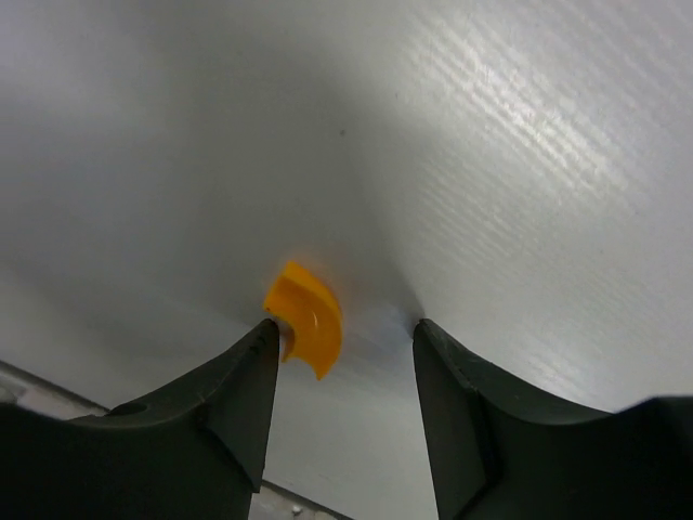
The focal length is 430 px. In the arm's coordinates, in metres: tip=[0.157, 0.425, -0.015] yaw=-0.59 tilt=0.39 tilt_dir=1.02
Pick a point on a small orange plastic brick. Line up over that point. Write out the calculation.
Small orange plastic brick: at (299, 298)
Where the gripper would land: (346, 329)
Error right in the image ~ -0.015 m
Error up in the image ~ 0.017 m
Image right, in the arm's axes = (cos(yaw), sin(yaw)) = (cos(-0.59), sin(-0.59)) = (0.831, -0.556)
Image up, in the arm's axes = (-sin(yaw), cos(yaw)) = (0.556, 0.831)
Move = error right * image right + error up * image up = -0.015 * (0.831, -0.556) + 0.017 * (0.556, 0.831) = (-0.003, 0.022) m
New position = tip + move = (0.157, 0.425) + (-0.003, 0.022) = (0.154, 0.447) m
Length of the move = sqrt((-0.003)**2 + 0.022**2) = 0.022 m
Already lined up (within 0.02 m)? 0.022 >= 0.02, so no
